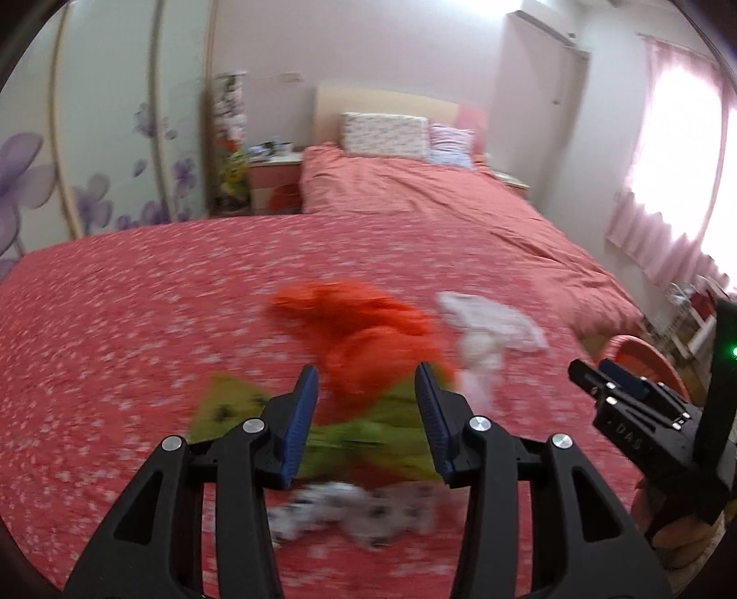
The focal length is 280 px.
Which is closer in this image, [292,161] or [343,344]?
[343,344]

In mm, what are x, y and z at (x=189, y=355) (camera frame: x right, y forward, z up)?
(-169, 228, -51)

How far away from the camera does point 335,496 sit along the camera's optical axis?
14.4 centimetres

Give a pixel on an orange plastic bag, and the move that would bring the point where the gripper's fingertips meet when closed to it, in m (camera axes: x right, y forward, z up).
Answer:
(364,332), offset (-0.002, 0.093, 0.010)

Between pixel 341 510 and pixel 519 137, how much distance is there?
10.414 ft

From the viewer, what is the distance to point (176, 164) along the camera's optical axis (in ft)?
4.455

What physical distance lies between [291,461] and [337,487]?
0.104 m

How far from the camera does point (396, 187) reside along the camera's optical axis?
1.457 m

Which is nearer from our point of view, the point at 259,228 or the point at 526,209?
the point at 259,228

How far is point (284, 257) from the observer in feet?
1.207

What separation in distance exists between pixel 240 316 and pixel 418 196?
1.308 meters

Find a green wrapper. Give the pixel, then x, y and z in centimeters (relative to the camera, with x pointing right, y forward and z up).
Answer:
[369,438], at (0.1, 15.0, -7.9)

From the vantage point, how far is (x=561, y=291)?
83.0cm

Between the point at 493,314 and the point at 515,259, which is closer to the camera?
the point at 493,314

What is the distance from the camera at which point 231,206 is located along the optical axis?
2.090 meters

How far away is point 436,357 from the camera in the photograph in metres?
0.197

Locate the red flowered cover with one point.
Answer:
[115, 323]

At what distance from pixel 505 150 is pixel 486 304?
9.248 feet

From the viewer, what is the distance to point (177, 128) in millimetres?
1254

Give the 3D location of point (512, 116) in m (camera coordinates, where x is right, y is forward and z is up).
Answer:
(1.424, 2.086, 1.816)

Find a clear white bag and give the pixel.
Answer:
[488, 323]
